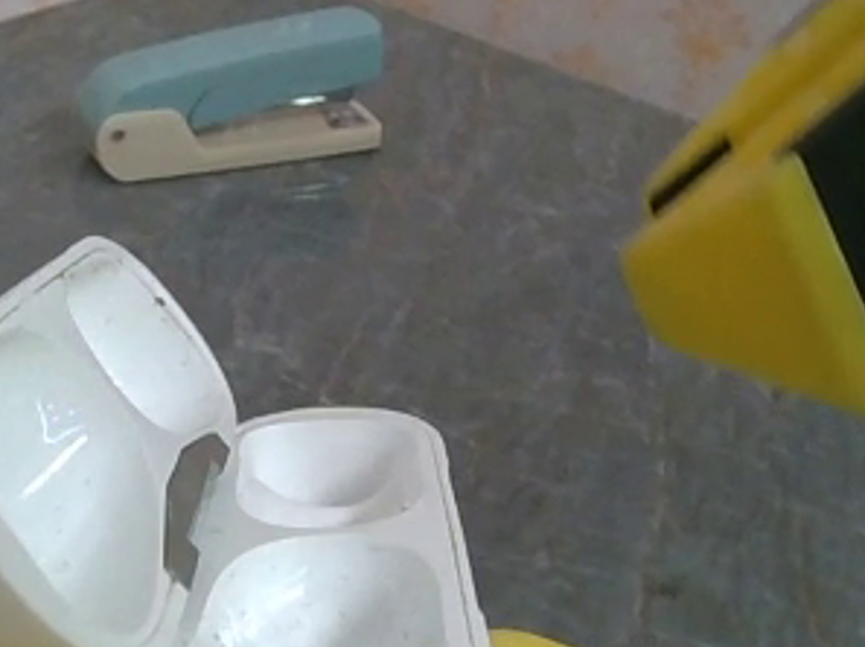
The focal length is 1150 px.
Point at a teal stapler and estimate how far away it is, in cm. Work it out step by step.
Position in the image: (257, 91)
Opposite edges: (84, 119), (378, 75)
Apparent size = sqrt((378 - 84)^2 + (119 - 75)^2) = 297 px
Real size: about 14.6 cm
Depth = focal length * real size / apparent size = 1150 * 14.6 / 297 = 56.5 cm
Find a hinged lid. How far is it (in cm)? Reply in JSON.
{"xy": [18, 491], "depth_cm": 6.3}
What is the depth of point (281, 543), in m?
0.076
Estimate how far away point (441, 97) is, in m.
0.651
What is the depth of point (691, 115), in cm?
73.6
